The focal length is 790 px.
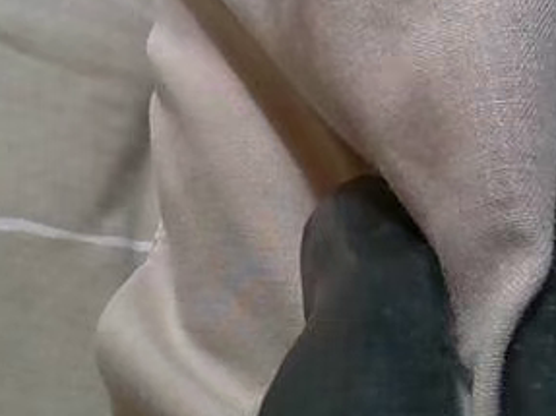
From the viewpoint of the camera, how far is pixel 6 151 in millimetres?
224

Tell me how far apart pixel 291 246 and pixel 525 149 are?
0.049 meters

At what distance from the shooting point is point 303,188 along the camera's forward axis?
0.109 metres

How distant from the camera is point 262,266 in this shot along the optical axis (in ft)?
0.368

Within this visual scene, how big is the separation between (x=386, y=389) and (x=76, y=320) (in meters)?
0.171

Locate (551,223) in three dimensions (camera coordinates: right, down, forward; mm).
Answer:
(23, 1, 64)

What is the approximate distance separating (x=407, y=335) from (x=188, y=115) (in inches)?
3.61

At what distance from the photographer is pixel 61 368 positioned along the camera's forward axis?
0.701 feet

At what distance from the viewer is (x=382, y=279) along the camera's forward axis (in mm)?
65

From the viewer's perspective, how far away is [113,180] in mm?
229

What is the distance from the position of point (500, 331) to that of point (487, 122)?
1.8 centimetres

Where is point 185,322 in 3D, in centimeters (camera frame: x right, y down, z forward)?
(-1.4, 1.8, 12.6)

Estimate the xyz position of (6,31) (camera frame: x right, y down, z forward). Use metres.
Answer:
(-0.076, -0.050, 0.232)

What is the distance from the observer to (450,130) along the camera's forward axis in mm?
68

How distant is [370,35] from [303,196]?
0.111 feet

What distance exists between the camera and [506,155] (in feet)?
0.213

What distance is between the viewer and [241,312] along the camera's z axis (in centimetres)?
11.3

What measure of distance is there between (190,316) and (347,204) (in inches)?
2.19
